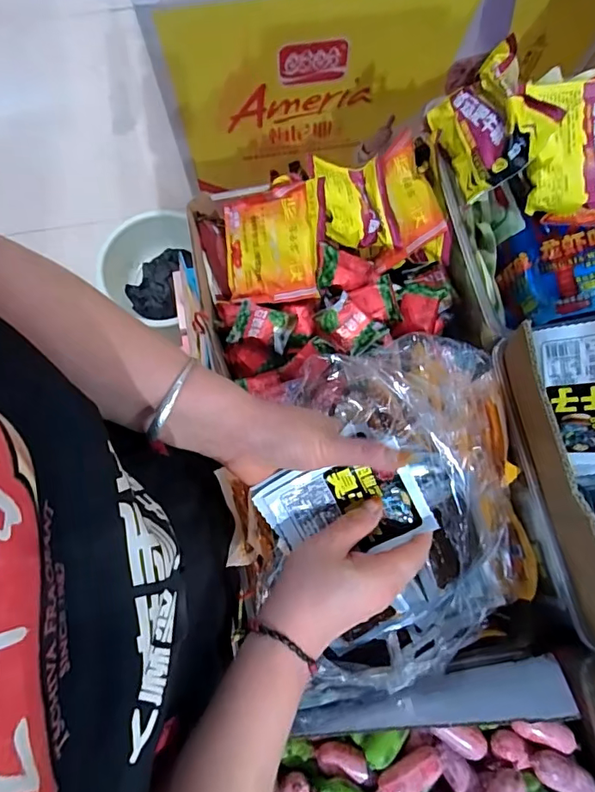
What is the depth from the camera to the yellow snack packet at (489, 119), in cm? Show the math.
Edge pixels: (457, 184), (565, 111)
True size parallel to the image plane ≈ 13.0 cm
Size in pixels = √((565 − 457)² + (184 − 111)²) = 130 px
Focal length ≈ 490 px
Distance = focal length × true size ÷ size in pixels = 490 × 13.0 ÷ 130 = 49.0 cm
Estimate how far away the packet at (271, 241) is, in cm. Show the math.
Edge pixels: (271, 192), (271, 303)
True size parallel to the image plane ≈ 13.2 cm
Size in pixels = 303 − 192 = 111 px
Distance = focal length × true size ÷ size in pixels = 490 × 13.2 ÷ 111 = 58.3 cm
